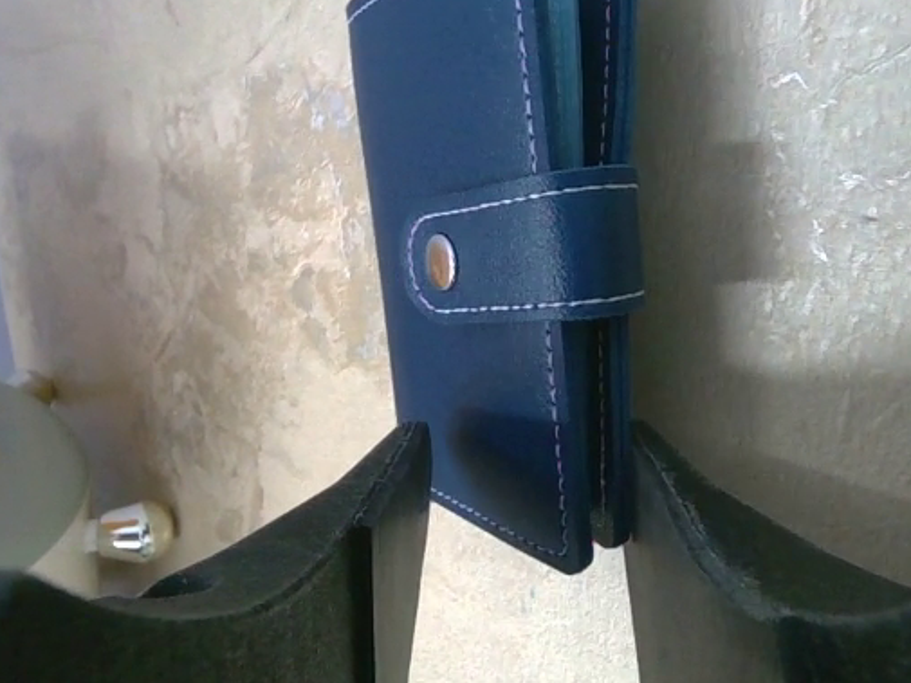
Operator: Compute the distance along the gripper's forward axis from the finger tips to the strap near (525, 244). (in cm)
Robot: Approximately 0.7 cm.
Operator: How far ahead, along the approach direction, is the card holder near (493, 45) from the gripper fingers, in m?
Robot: 0.030 m in the pointing direction.
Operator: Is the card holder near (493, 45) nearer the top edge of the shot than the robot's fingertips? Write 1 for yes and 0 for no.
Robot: 1.
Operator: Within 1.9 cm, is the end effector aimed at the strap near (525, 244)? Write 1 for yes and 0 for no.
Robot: 0
